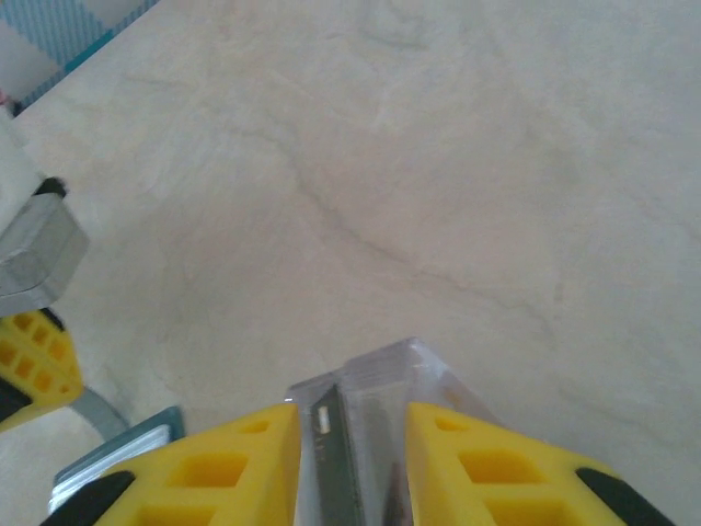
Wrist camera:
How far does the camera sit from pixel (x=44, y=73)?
The depth is 57.5 centimetres.

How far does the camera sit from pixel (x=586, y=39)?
The depth is 23.5 centimetres.

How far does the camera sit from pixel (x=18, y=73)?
The depth is 56.7 centimetres.

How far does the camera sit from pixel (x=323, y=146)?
The depth is 29.2 centimetres.

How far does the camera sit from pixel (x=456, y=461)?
The depth is 6.6 centimetres.

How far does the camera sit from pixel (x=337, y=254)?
The depth is 25.2 centimetres.

